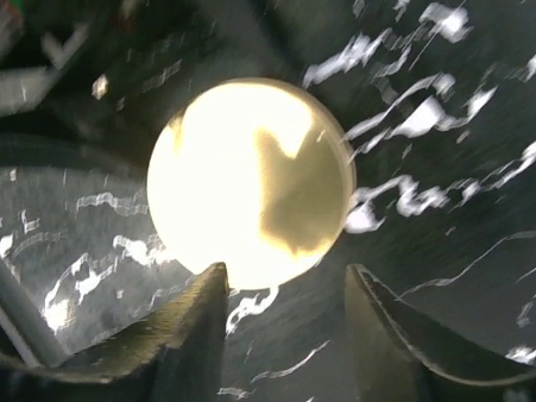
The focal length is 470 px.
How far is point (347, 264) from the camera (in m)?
0.261
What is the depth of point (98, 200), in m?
0.269
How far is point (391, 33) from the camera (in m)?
0.235
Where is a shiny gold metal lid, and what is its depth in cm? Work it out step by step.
Location: (252, 176)
Opposite edges: (156, 146), (345, 217)
Apparent size = sqrt((345 - 156)^2 + (217 - 146)^2) = 202 px
Real size ≈ 8.1 cm
Distance = focal length * real size / apparent size = 470 * 8.1 / 202 = 18.8 cm
